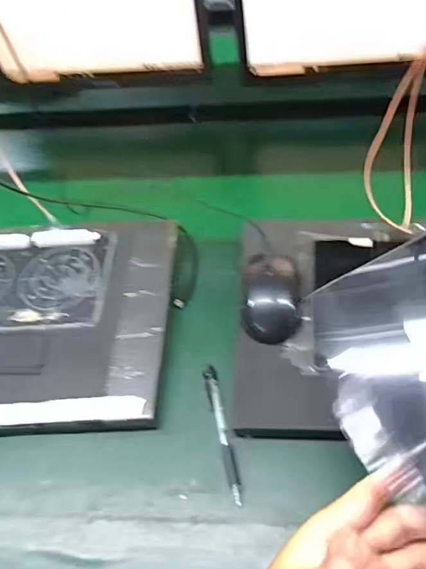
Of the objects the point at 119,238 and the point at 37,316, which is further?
the point at 119,238

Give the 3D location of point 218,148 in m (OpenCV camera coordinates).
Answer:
(0.011, -0.244, 0.827)

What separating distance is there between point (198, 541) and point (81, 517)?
106 mm

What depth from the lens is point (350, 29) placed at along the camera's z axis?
67.7 cm

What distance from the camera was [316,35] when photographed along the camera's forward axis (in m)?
0.691

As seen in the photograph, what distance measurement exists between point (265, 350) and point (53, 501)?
0.779 ft

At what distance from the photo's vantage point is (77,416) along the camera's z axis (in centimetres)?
46.7

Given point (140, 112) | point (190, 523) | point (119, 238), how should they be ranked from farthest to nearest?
point (140, 112) → point (119, 238) → point (190, 523)

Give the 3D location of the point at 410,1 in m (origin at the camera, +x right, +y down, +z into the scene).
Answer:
(0.281, -0.402, 0.628)

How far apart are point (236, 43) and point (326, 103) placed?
0.597ft

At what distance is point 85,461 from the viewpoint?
458 mm

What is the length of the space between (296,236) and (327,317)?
12.9 cm

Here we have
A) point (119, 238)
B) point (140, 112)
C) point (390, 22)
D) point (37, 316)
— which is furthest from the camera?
point (140, 112)

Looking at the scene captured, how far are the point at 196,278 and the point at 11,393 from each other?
0.234 metres

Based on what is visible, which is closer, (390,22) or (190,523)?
(190,523)

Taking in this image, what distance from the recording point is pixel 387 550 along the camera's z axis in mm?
289

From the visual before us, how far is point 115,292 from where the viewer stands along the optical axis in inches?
21.19

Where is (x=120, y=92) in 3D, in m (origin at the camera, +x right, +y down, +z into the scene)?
(-0.156, -0.329, 0.799)

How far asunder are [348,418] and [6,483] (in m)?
0.334

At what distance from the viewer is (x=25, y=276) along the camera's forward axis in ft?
1.877

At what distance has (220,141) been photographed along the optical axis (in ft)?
2.693

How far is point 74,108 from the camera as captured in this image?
810mm

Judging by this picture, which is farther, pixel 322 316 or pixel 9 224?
pixel 9 224
